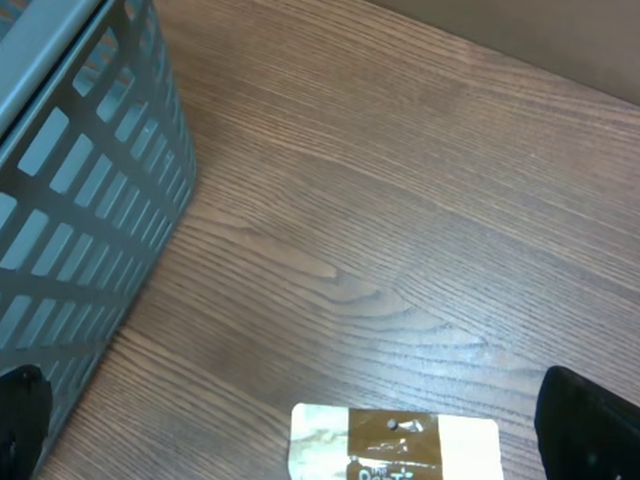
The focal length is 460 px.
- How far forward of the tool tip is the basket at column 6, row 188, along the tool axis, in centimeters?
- About 6.9 centimeters.
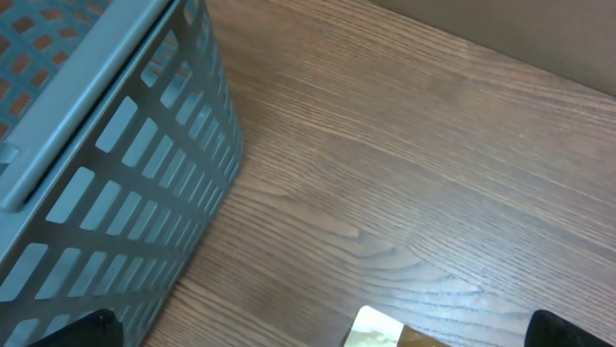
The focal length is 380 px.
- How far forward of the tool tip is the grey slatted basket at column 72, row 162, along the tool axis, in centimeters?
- About 6.8 centimeters.
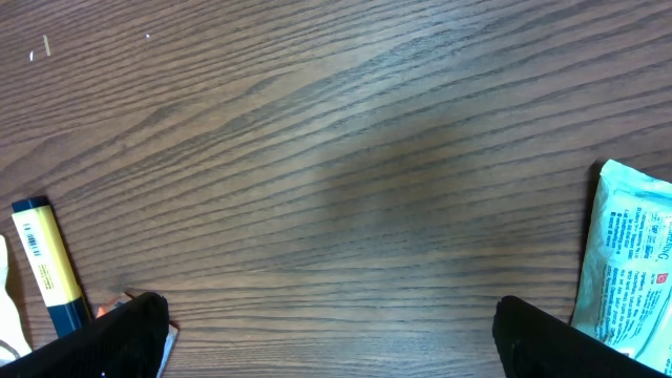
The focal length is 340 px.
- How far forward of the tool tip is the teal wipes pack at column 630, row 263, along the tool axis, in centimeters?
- About 5.8 centimeters.
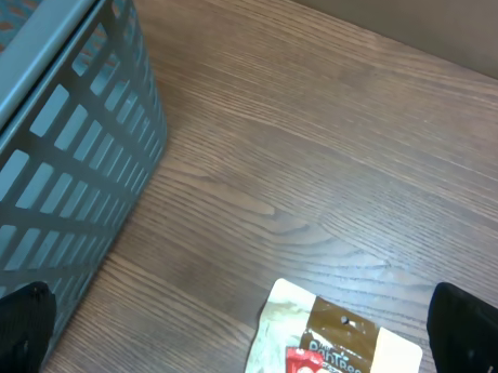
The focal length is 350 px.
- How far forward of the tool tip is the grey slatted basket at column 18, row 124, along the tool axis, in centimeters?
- About 7.2 centimeters.
